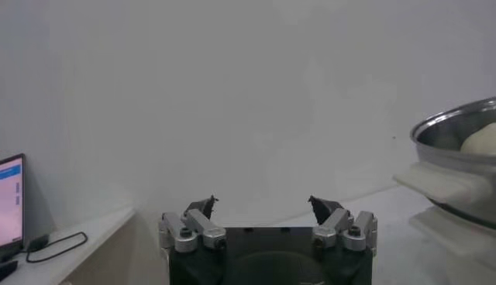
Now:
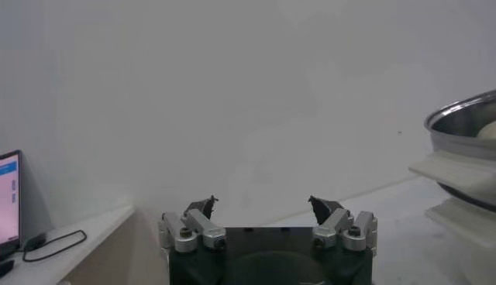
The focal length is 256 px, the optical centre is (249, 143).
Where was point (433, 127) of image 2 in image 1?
[418, 138]
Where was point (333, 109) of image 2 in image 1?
[328, 115]
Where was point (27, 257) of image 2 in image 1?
[30, 258]
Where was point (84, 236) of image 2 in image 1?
[84, 238]
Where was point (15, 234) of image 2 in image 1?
[19, 235]
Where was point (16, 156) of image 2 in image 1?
[20, 159]
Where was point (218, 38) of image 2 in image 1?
[216, 45]
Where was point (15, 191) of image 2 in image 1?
[18, 194]
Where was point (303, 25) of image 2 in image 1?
[299, 34]
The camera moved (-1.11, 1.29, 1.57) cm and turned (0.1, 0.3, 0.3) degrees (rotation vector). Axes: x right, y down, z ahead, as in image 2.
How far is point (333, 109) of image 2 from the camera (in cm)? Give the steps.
In image 1: (328, 115)
Lens distortion: small
Without the rotation = (328, 115) rotated by (-0.1, -0.3, -0.3) degrees = (326, 115)
Parallax in x = 326 - 333 = -7 px, too small to triangulate
Depth by eye ~ 62.7 cm
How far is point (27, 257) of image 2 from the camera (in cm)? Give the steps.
In image 1: (30, 258)
Lens distortion: small
Without the rotation = (30, 258) rotated by (-0.1, -0.3, -0.3) degrees = (28, 260)
Parallax in y = 260 - 257 = 3 px, too small to triangulate
Depth by eye ~ 51.6 cm
